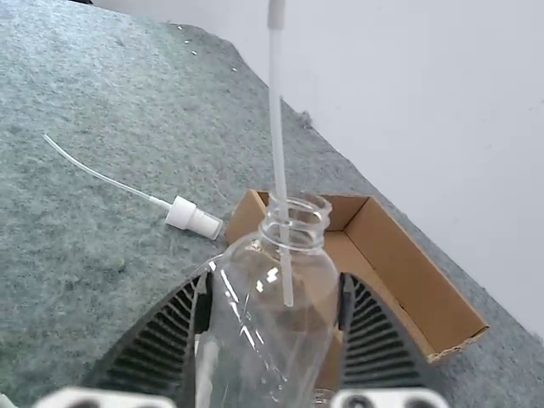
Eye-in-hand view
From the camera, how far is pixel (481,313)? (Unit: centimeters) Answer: around 40.8 centimeters
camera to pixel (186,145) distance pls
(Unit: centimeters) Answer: around 39.6 centimeters
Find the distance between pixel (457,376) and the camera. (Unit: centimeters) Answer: around 31.7 centimeters
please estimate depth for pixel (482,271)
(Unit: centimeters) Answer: around 45.3 centimeters
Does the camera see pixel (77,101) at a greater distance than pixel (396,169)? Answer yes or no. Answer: no
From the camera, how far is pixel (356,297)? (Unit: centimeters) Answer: around 11.8 centimeters
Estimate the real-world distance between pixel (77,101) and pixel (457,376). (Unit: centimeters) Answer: around 42.1 centimeters
